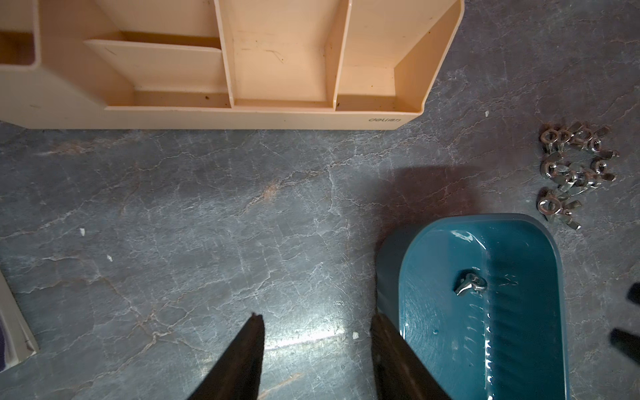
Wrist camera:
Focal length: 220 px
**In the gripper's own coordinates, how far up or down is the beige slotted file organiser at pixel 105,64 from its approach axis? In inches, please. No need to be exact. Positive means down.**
-4

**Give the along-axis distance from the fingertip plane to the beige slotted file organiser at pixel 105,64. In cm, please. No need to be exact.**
11

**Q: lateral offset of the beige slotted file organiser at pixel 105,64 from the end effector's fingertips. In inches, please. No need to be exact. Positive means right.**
-6

